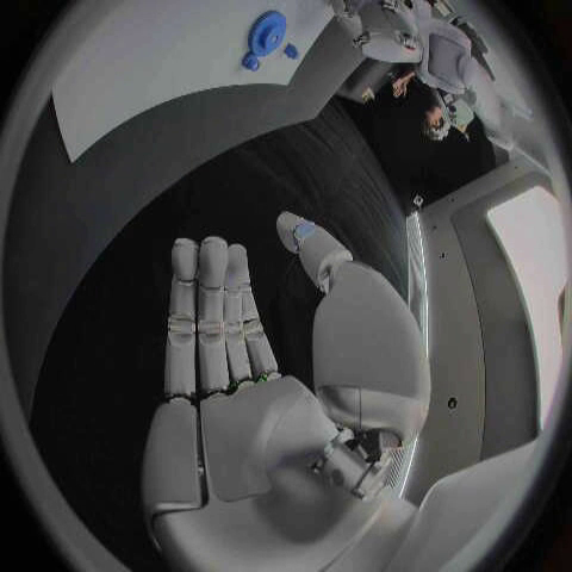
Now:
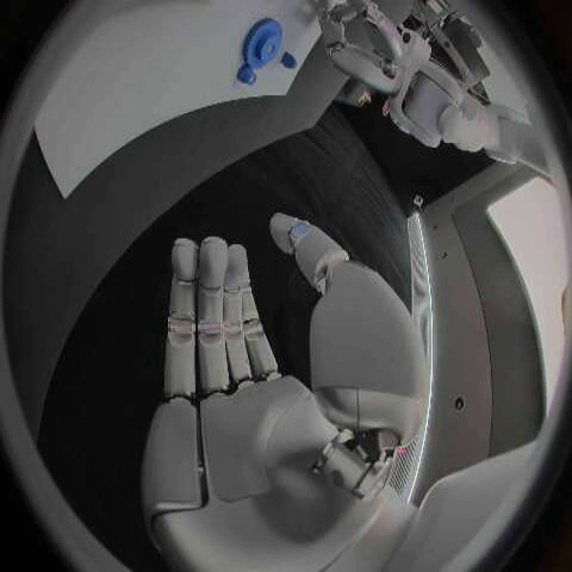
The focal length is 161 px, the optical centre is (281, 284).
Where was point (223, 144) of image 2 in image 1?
[224, 129]
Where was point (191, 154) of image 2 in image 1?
[192, 135]
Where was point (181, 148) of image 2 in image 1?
[183, 128]
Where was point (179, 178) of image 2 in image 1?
[179, 158]
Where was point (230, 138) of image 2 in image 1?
[231, 123]
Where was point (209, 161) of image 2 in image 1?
[209, 144]
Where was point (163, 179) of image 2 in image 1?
[164, 158]
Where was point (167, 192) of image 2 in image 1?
[167, 172]
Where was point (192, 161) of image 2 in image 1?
[193, 143]
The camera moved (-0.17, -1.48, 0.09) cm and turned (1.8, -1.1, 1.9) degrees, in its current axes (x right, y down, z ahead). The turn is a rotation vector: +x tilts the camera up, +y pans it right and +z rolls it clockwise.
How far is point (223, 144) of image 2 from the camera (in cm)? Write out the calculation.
Match in image 1: (224, 129)
Lens distortion: too large to triangulate
Depth: about 25.3 cm
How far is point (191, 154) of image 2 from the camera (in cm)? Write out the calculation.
Match in image 1: (192, 135)
Lens distortion: too large to triangulate
Depth: about 19.9 cm
